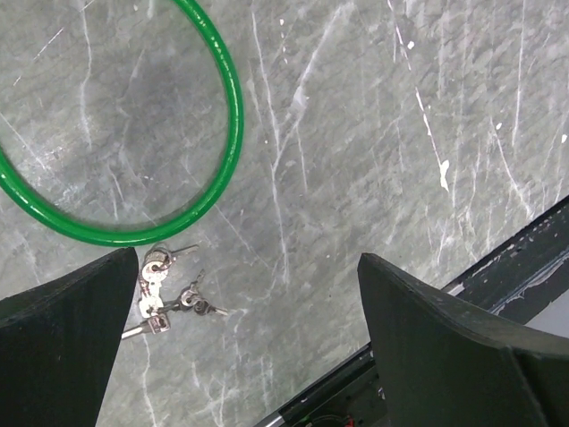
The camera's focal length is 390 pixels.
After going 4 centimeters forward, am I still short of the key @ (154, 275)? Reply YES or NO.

YES

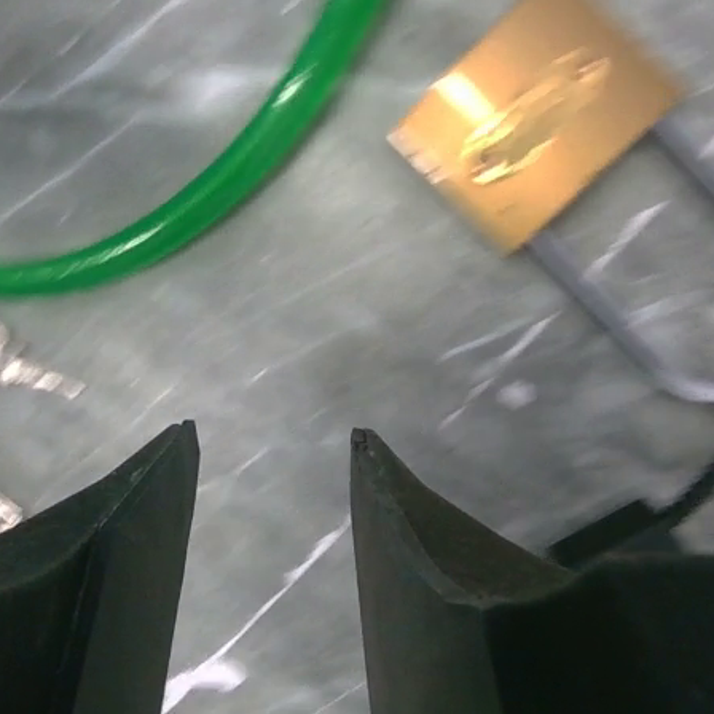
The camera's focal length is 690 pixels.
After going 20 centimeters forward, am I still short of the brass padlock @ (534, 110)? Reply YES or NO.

NO

